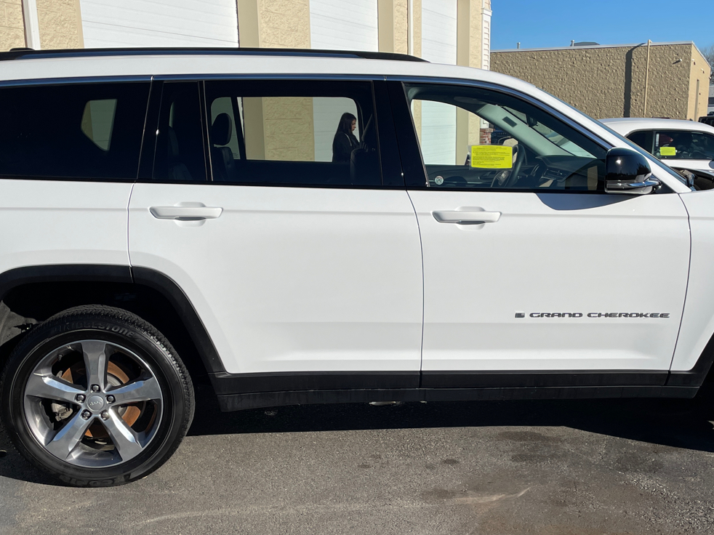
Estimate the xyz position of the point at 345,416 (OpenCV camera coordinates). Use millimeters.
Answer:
(-65, 869, 4995)

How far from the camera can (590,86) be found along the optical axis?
40.9 metres

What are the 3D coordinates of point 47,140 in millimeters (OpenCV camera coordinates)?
(-1385, -566, 3966)

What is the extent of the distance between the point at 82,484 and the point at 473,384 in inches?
74.9

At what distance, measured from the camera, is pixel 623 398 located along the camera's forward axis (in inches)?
195

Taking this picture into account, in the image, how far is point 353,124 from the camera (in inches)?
158

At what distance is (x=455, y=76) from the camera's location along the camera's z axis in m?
4.08

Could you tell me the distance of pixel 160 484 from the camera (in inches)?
163

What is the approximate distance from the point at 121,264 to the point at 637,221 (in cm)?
232

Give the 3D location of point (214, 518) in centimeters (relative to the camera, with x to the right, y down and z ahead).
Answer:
(-62, 110, 374)

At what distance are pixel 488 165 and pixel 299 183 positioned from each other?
3.00 ft

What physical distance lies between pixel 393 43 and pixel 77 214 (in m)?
13.7

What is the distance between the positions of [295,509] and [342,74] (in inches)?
78.8

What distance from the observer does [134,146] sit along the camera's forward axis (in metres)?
3.96

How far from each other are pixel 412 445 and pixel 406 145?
62.6 inches

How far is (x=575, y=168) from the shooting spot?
3987 mm

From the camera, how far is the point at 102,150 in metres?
3.97

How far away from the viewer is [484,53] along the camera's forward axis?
69.7 feet
